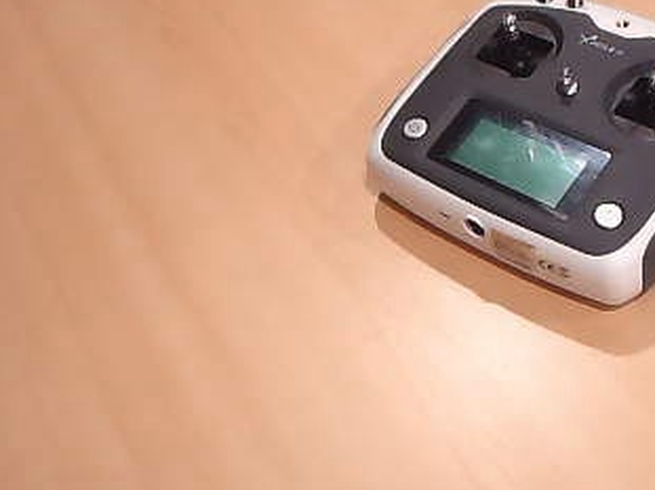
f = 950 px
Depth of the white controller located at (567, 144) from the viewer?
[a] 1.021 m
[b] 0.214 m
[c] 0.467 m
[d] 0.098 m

[c] 0.467 m

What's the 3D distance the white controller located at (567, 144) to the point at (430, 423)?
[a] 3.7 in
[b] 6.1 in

[b] 6.1 in

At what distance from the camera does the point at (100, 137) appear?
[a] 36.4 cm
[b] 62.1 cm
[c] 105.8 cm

[b] 62.1 cm

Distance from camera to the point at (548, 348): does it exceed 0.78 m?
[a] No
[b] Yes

[a] No

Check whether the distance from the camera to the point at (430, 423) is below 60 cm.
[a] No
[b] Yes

[b] Yes

